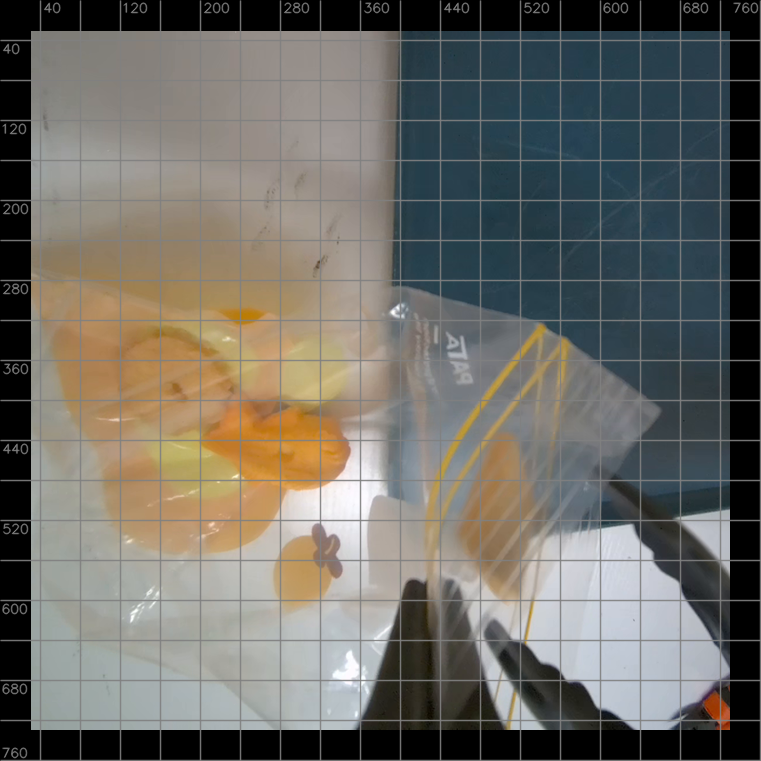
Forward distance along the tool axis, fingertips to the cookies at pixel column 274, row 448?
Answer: Around 7 centimetres
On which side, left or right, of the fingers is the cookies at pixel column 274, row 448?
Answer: Left
